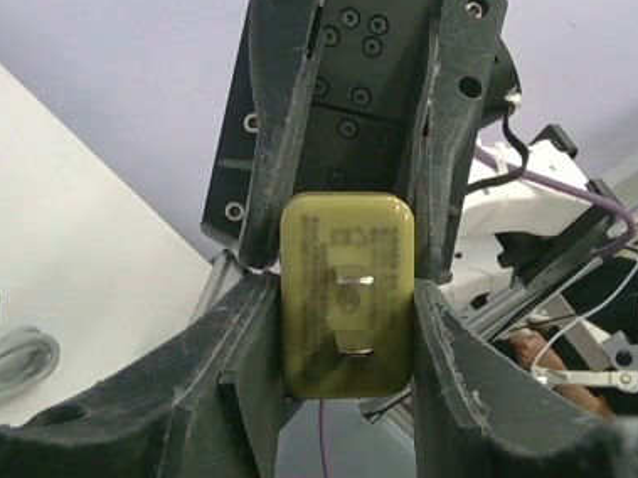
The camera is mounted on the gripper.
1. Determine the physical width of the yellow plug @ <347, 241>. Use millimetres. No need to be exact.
25 mm
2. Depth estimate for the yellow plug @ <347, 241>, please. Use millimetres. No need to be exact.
125 mm
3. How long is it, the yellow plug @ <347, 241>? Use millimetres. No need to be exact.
40 mm
